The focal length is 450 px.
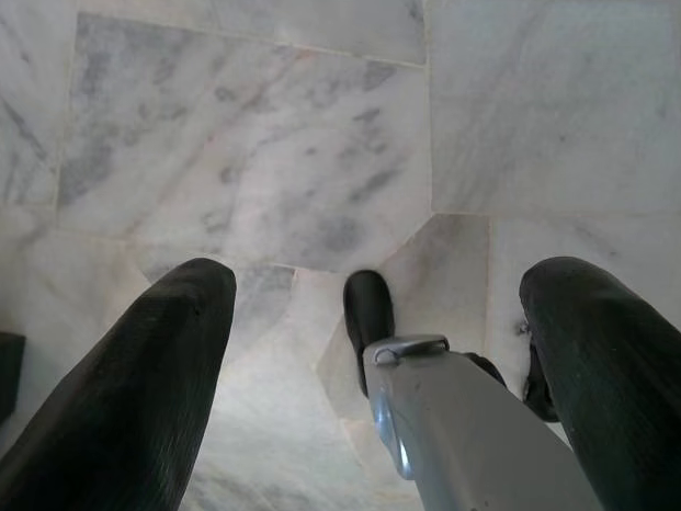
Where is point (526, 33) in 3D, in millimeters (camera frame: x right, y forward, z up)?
(267, 631, 319)

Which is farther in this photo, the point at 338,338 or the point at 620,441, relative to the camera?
the point at 338,338

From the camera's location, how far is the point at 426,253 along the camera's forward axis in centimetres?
64.4

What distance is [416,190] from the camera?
2.098 ft

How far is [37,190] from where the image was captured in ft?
2.102

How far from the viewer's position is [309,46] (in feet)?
2.059

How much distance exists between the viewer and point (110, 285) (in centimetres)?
64.8

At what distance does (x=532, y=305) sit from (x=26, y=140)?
74.8 centimetres

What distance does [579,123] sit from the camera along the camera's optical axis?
640 millimetres

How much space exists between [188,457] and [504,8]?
0.723 m

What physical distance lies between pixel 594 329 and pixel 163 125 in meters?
0.663

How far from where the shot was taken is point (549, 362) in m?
0.089

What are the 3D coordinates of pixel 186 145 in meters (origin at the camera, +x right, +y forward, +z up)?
(-0.218, 0.636, 0.157)

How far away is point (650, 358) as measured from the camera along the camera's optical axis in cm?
6.5

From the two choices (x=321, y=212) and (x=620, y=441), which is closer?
(x=620, y=441)

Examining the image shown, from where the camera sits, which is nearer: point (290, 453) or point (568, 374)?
point (568, 374)

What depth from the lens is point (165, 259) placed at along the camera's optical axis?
0.645 metres

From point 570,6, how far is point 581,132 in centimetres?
18.0

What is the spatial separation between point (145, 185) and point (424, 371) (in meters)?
0.510

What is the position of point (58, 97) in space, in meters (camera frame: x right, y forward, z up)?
(-0.398, 0.633, 0.224)

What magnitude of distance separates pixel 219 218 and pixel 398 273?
268 mm
